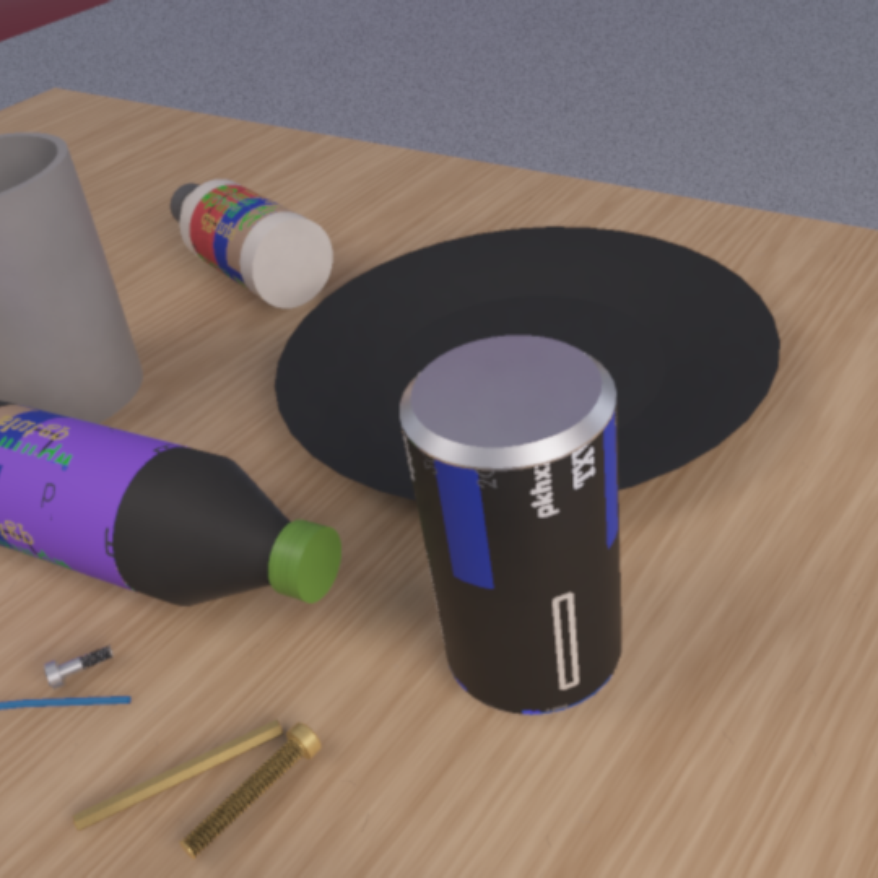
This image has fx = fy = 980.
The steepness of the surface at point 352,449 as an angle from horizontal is 19 degrees.
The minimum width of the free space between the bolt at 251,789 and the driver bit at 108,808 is 0.006 meters.
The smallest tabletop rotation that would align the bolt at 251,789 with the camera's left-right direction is 48 degrees.
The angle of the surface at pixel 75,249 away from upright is 2 degrees.
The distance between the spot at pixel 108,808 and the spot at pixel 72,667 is 0.068 meters.
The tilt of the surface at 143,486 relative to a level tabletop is 20 degrees.
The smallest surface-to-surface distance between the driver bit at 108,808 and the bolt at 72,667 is 0.060 meters.
